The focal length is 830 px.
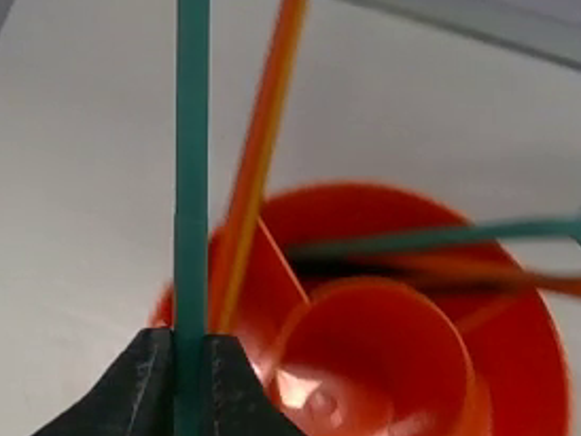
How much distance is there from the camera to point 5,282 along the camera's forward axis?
36.9cm

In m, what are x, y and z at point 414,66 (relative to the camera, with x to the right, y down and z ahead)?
(0.062, -0.077, 0.431)

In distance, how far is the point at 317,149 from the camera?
16.14 inches

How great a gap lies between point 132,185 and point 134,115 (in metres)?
0.037

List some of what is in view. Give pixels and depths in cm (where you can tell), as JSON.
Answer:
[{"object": "teal fork", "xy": [569, 227], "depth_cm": 28.8}, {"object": "orange chopstick", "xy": [261, 138], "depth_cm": 28.1}, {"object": "teal chopstick", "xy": [191, 53]}, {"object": "cup", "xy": [516, 371], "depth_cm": 29.8}]

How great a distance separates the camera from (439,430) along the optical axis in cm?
26.1

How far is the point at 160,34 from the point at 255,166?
0.559 feet

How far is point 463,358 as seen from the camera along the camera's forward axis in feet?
0.850

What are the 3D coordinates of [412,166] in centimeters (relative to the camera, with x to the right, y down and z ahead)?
(5.9, -2.5, 41.3)

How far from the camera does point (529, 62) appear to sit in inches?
17.32

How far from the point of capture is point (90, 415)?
0.324ft

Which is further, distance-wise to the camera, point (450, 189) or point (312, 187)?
point (450, 189)

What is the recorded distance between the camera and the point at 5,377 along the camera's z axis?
0.355 metres

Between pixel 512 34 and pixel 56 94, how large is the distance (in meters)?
0.240

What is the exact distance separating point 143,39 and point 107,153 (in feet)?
0.213

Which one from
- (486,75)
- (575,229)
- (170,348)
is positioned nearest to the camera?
(170,348)

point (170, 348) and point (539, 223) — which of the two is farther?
point (539, 223)

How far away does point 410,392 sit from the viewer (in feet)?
0.895
